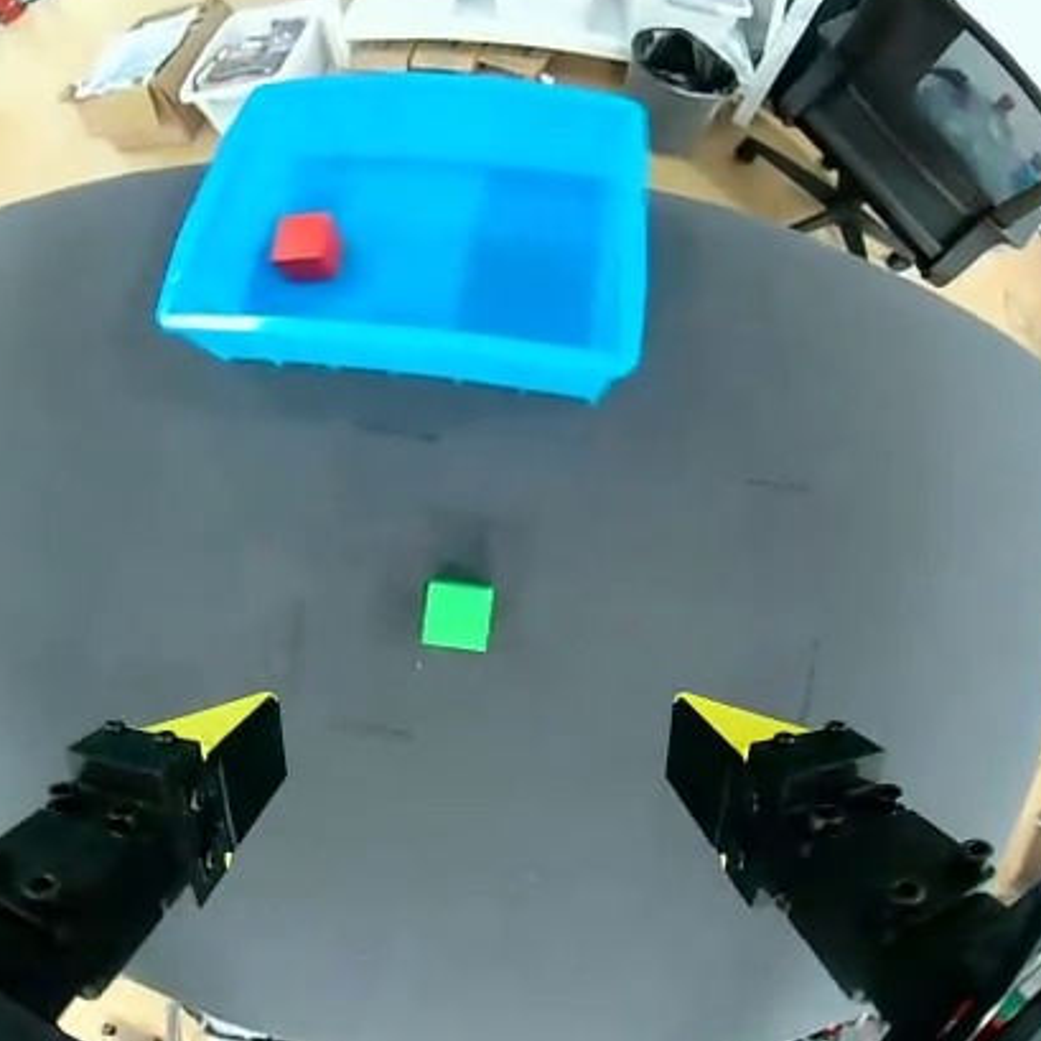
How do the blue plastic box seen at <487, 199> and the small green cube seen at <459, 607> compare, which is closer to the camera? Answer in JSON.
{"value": "small green cube"}
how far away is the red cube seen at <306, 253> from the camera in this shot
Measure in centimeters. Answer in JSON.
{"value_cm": 24.8}
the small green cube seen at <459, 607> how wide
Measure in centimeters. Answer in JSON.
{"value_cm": 3.0}
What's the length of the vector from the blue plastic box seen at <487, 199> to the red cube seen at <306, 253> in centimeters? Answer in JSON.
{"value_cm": 11.2}
